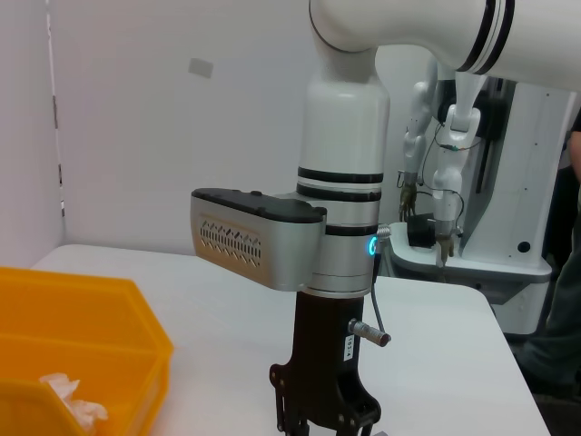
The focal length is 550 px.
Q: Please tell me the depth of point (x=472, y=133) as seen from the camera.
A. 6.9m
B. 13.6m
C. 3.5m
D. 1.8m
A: D. 1.8m
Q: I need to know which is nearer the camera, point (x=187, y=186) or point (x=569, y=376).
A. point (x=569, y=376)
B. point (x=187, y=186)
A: B. point (x=187, y=186)
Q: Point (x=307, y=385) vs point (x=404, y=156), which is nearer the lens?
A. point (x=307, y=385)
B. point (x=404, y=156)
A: A. point (x=307, y=385)
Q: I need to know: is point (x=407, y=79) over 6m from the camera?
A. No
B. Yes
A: A. No
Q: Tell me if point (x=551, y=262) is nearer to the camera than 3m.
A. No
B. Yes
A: B. Yes
